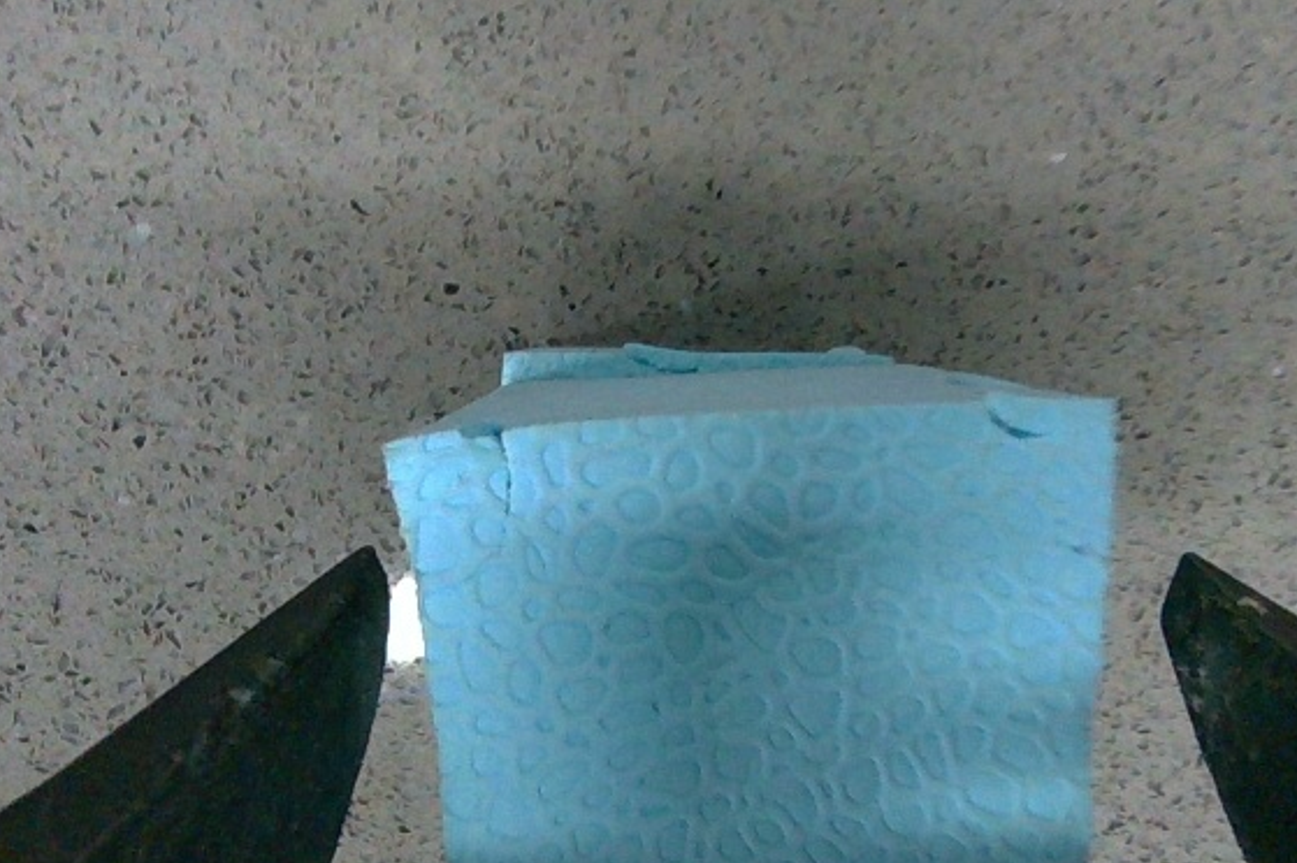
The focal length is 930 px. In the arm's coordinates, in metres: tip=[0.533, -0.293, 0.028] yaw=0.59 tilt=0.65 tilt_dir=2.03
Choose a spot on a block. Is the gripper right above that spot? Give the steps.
Block: at (764, 608)
Going straight down, the gripper lands at: (776, 587)
Gap right in the picture ≈ -0.007 m
Gap up in the picture ≈ 0.000 m
Picture right, in the arm's axes = (cos(yaw), sin(yaw)) = (cos(0.59), sin(0.59)) = (0.831, 0.556)
Picture up, in the arm's axes = (-sin(yaw), cos(yaw)) = (-0.556, 0.831)
Move = gap right × picture right + gap up × picture up = -0.007 × (0.831, 0.556) + 0.000 × (-0.556, 0.831) = (-0.006, -0.004) m
New position = tip + move = (0.533, -0.293) + (-0.006, -0.004) = (0.527, -0.297) m
Length of the move = √((-0.006)² + (-0.004)²) = 0.007 m
Lined up (within 0.02 m)? 0.007 < 0.02, so yes
